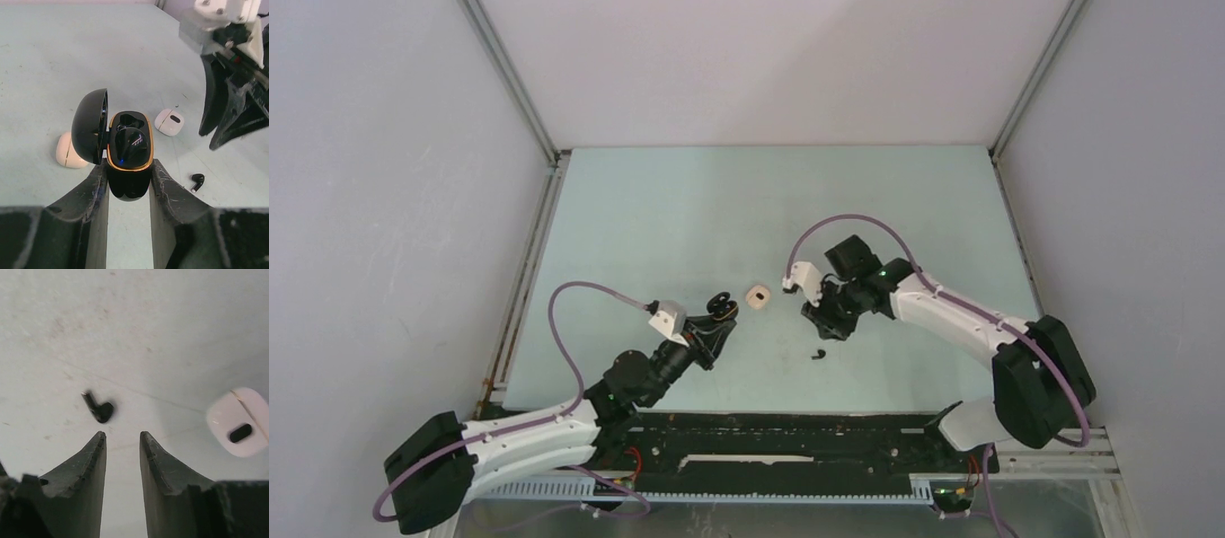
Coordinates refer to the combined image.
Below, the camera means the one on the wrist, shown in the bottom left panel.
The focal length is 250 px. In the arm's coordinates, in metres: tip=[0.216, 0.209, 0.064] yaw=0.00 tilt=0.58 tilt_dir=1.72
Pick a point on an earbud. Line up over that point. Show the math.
Earbud: at (99, 409)
Going straight down, the gripper lands at: (129, 405)
Error right in the image: about -0.025 m
Error up in the image: about -0.002 m
Image right, in the arm's axes = (cos(yaw), sin(yaw)) = (cos(0.00), sin(0.00)) = (1.000, 0.000)
Image up, in the arm's axes = (-sin(yaw), cos(yaw)) = (0.000, 1.000)
Move = error right * image right + error up * image up = -0.025 * (1.000, 0.000) + (-0.002) * (0.000, 1.000) = (-0.025, -0.002) m
Goal = tip + move = (0.216, 0.209) + (-0.025, -0.002) = (0.191, 0.207) m
Length of the move = sqrt((-0.025)^2 + (-0.002)^2) = 0.025 m
Lined up before moving (within 0.02 m)? 0.025 >= 0.02, so no
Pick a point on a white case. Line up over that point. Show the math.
White case: at (243, 421)
Going straight down, the gripper lands at: (129, 405)
Error right in the image: about 0.086 m
Error up in the image: about -0.004 m
Image right, in the arm's axes = (cos(yaw), sin(yaw)) = (cos(0.00), sin(0.00)) = (1.000, 0.000)
Image up, in the arm's axes = (-sin(yaw), cos(yaw)) = (0.000, 1.000)
Move = error right * image right + error up * image up = 0.086 * (1.000, 0.000) + (-0.004) * (0.000, 1.000) = (0.086, -0.004) m
Goal = tip + move = (0.216, 0.209) + (0.086, -0.004) = (0.302, 0.205) m
Length of the move = sqrt(0.086^2 + (-0.004)^2) = 0.086 m
Lined up before moving (within 0.02 m)? 0.086 >= 0.02, so no
